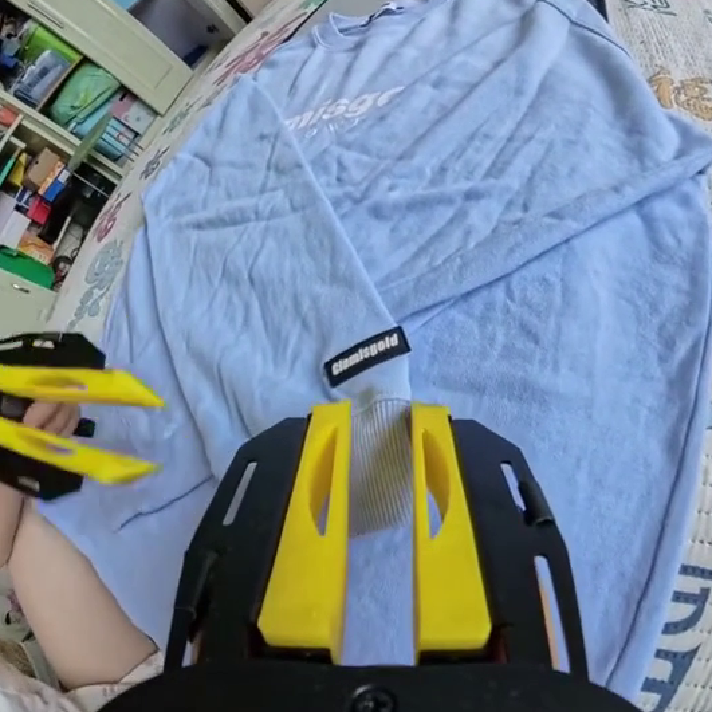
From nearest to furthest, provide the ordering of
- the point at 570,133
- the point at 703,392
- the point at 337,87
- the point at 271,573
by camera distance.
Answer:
the point at 271,573, the point at 703,392, the point at 570,133, the point at 337,87

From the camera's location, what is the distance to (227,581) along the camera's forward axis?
0.206 ft

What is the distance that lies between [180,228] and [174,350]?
16.9 centimetres

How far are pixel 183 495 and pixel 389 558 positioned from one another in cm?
17.5

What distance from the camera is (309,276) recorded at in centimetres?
26.4

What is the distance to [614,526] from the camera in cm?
13.7

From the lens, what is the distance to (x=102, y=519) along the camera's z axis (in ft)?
1.038

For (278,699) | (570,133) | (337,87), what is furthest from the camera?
(337,87)

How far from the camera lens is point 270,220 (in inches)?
12.37

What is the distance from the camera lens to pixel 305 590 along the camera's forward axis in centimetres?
6.2

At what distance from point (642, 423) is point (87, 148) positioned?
2347 mm

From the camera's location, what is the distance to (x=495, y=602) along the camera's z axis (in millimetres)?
56

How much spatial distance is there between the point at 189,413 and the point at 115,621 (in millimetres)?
331

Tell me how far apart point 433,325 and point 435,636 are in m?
0.172

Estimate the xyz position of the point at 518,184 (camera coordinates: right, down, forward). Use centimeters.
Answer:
(9.5, -10.7, 20.8)

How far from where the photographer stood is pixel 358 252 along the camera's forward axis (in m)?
0.251

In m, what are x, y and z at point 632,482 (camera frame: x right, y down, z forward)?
(0.129, 0.054, 0.141)

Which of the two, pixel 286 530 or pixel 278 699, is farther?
pixel 286 530

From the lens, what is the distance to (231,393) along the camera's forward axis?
0.265m

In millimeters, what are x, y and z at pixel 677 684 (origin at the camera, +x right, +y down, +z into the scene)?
(157, 151, 93)

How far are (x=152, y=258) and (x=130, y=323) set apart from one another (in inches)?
3.18

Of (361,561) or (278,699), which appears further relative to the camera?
(361,561)
